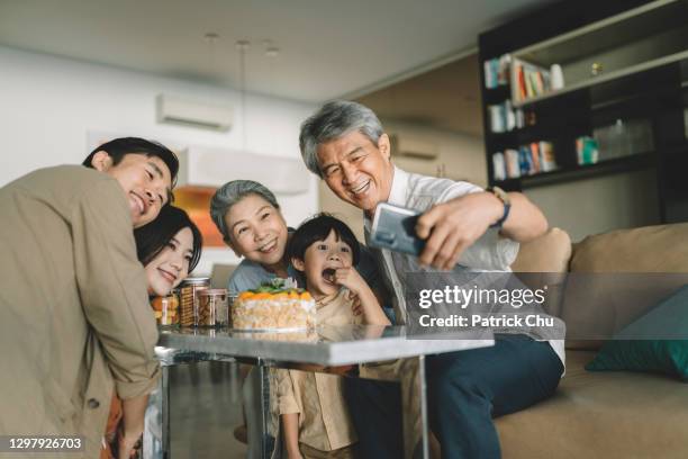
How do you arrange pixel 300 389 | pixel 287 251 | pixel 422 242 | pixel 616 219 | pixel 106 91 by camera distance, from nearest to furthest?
pixel 422 242 < pixel 300 389 < pixel 287 251 < pixel 616 219 < pixel 106 91

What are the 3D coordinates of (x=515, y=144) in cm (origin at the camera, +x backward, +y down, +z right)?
(-470, -67, 135)

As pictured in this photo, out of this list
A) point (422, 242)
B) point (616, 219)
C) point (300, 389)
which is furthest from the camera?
point (616, 219)

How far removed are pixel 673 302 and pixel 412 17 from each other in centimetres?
348

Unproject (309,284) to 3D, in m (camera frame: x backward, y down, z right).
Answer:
(-1.74, 0.16, -0.10)

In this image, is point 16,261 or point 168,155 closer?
point 16,261

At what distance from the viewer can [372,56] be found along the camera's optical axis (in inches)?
217

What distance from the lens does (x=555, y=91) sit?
417cm

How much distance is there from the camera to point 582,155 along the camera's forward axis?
4180 millimetres

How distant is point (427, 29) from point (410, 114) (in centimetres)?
153

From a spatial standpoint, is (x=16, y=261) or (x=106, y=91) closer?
(x=16, y=261)

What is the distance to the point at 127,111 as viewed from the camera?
5.63 metres

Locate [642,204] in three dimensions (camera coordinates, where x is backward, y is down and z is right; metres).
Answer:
(-4.12, -0.17, 2.06)

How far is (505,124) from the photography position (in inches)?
184

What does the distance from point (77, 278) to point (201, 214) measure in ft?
16.4

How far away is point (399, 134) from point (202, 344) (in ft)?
17.9

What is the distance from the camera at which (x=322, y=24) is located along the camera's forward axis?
473 cm

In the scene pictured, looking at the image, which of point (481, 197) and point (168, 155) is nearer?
point (481, 197)

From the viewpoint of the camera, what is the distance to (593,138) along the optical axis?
420cm

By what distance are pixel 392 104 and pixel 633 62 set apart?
2.64m

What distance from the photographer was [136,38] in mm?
4930

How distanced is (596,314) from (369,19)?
131 inches

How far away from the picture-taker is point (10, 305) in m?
1.09
